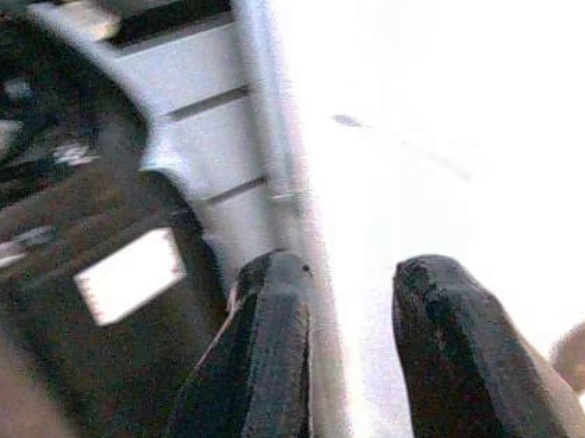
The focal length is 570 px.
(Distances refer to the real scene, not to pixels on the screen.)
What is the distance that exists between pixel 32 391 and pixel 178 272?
12.3cm

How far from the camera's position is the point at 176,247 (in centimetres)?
41.1

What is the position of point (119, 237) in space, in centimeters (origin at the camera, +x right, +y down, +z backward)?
(-11.4, 1.3, -37.8)

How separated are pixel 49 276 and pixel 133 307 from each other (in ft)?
0.210

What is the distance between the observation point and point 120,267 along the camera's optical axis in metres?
0.383

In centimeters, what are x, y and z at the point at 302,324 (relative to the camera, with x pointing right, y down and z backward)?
(0.1, 1.5, -7.9)

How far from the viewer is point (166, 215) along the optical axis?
40.4cm

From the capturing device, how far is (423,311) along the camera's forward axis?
80mm

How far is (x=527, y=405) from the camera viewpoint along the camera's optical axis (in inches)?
2.43

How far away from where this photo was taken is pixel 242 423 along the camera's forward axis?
61 millimetres

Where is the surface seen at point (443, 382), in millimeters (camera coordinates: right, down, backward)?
(19, 21, -70)

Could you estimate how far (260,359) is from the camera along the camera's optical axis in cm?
6.9

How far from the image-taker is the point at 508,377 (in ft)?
0.212

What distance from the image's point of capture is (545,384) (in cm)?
6.6

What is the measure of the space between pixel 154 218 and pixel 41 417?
15.9 cm
